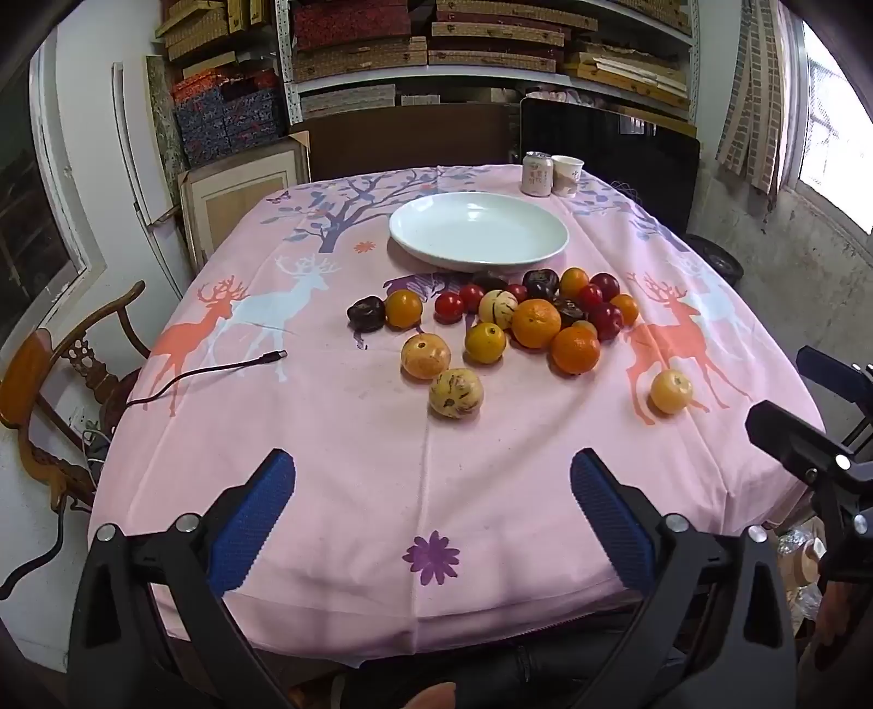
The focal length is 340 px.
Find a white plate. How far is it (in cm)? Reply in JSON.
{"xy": [453, 230], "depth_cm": 48.9}
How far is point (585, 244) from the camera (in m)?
0.47
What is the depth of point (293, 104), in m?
1.01
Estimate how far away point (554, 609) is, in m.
0.16
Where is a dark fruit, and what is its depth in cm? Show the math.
Position in the image: (368, 313)
Opposite edges: (349, 321), (385, 309)
Size in the image = sqrt((385 - 349)^2 + (321 - 309)^2) = 38 px
True size: about 3.9 cm
Depth = focal length * true size / size in the image = 340 * 3.9 / 38 = 34.9 cm
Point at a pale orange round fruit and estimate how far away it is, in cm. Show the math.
Position in the image: (534, 318)
Opposite edges: (511, 323), (561, 323)
Size in the image = 561 - 511 = 50 px
True size: about 4.7 cm
Depth = focal length * true size / size in the image = 340 * 4.7 / 50 = 32.0 cm
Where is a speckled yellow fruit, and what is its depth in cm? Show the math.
Position in the image: (456, 392)
Opposite edges: (429, 393), (483, 393)
Size in the image = 483 - 429 = 54 px
True size: about 4.1 cm
Depth = focal length * true size / size in the image = 340 * 4.1 / 54 = 25.8 cm
